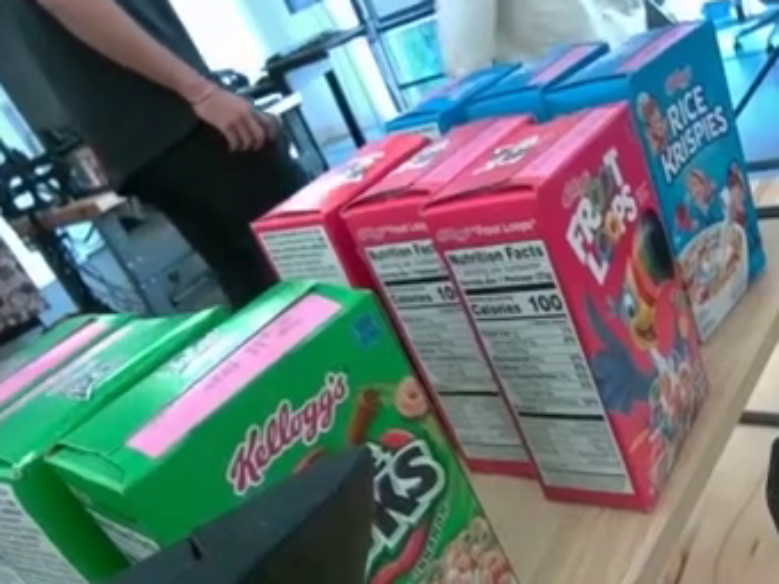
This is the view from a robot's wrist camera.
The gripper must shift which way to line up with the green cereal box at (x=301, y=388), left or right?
That's left.
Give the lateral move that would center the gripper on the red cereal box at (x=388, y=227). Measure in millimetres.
Around 49mm left.
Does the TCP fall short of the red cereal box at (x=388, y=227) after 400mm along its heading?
no
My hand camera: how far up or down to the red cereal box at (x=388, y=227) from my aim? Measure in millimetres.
The red cereal box at (x=388, y=227) is 7mm up.
